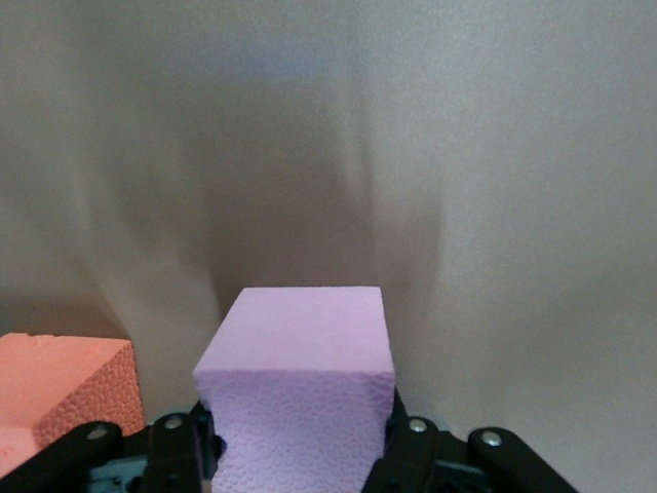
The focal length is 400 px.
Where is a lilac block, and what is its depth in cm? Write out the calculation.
Pixel: (295, 372)
Opposite edges: (199, 391), (393, 389)
Apparent span = sqrt((393 - 199)^2 + (391 - 389)^2) = 194 px
Actual span: about 5.7 cm
Depth = focal length * actual span / apparent span = 400 * 5.7 / 194 = 11.8 cm
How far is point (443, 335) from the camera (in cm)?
17.3
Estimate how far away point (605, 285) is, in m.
0.161
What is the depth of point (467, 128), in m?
0.148
